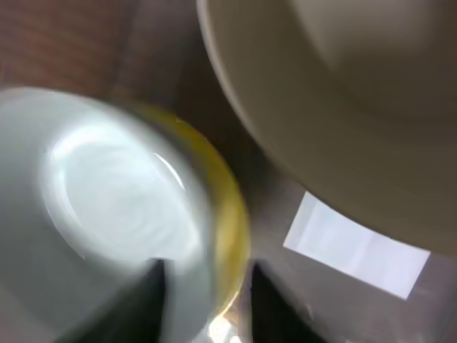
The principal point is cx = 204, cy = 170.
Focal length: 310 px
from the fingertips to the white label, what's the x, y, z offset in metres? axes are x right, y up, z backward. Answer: [0.087, -0.007, -0.082]
